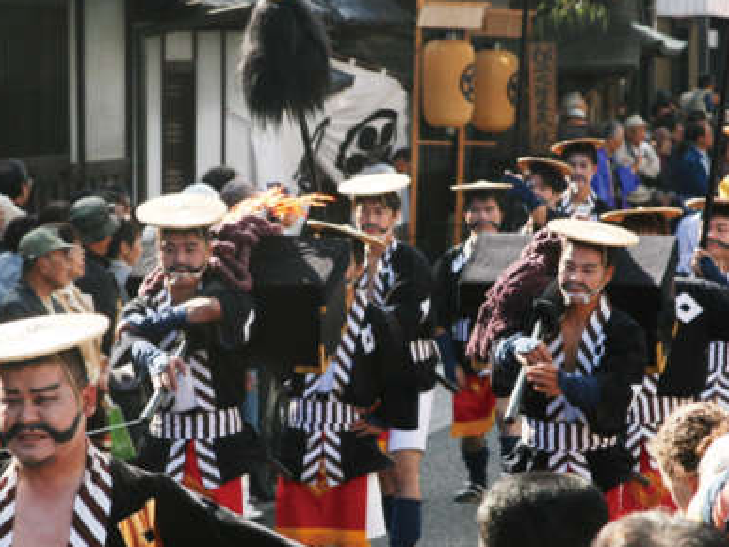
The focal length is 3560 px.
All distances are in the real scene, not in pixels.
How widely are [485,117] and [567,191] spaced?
12.3 meters

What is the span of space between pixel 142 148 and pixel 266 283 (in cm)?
1489

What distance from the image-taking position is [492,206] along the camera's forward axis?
19775mm

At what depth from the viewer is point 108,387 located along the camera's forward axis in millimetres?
15891

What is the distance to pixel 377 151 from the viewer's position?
35.0 m

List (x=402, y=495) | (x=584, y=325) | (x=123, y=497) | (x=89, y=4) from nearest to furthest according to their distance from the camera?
(x=123, y=497), (x=584, y=325), (x=402, y=495), (x=89, y=4)

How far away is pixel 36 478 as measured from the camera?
7.92m

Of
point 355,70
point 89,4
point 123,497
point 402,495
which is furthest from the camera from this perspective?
point 355,70

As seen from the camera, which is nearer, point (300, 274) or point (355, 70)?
point (300, 274)

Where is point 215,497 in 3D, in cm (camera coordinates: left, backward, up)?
(57, -1363, -86)

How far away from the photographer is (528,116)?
37657 mm

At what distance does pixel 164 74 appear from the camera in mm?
29587

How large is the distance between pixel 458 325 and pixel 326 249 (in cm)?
589

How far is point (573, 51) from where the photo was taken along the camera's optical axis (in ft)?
152

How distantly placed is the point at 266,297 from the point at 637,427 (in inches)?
72.4

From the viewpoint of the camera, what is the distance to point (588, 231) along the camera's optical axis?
530 inches

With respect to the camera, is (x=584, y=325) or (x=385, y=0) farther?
(x=385, y=0)

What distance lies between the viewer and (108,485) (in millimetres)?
7946

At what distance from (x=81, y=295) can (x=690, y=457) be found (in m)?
8.02

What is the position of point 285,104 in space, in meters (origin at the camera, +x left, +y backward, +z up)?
(0.46, -20.81, 0.98)

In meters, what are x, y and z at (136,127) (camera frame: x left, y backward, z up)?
(1.84, -28.72, 1.18)

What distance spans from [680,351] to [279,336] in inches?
105

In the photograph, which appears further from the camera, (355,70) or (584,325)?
(355,70)
